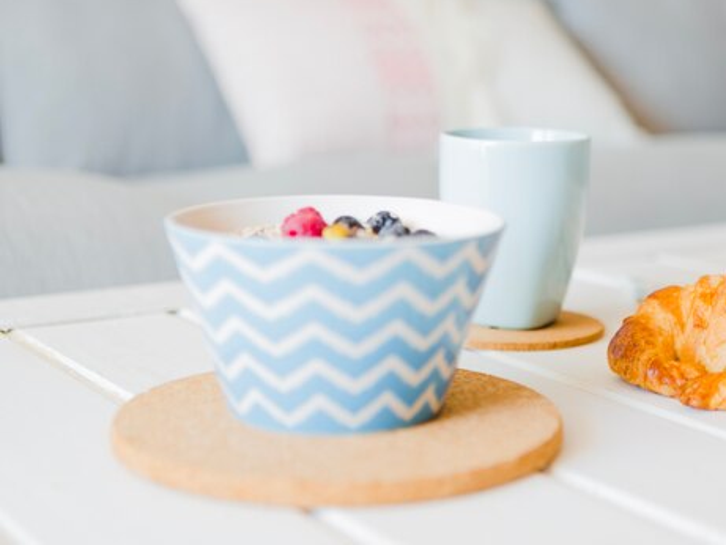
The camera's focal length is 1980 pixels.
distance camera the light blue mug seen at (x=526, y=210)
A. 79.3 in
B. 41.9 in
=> B
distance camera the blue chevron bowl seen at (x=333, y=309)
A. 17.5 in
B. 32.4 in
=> B
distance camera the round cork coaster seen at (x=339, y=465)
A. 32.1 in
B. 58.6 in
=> A
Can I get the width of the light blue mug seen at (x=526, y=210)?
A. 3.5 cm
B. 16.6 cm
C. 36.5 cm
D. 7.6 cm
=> D
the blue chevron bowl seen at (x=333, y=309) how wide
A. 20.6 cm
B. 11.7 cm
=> B
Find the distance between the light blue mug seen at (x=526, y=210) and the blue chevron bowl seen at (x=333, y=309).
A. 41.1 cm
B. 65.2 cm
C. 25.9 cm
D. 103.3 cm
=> C
